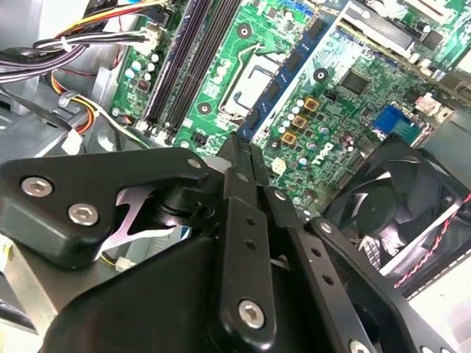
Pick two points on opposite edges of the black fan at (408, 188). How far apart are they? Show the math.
True span ≈ 6.2 cm
Opposite edges: (369, 236), (431, 162)
Apparent span = √((431 - 369)² + (236 - 162)²) = 97 px
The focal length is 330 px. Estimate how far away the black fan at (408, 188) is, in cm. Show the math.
Distance = focal length × true span / apparent span = 330 × 6.2 / 97 = 21.1 cm
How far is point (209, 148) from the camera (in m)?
0.322
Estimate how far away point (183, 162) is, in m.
0.112
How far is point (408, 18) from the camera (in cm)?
25.0
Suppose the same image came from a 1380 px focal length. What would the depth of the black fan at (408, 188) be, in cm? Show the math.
Distance = focal length × true span / apparent span = 1380 × 6.2 / 97 = 88.2 cm
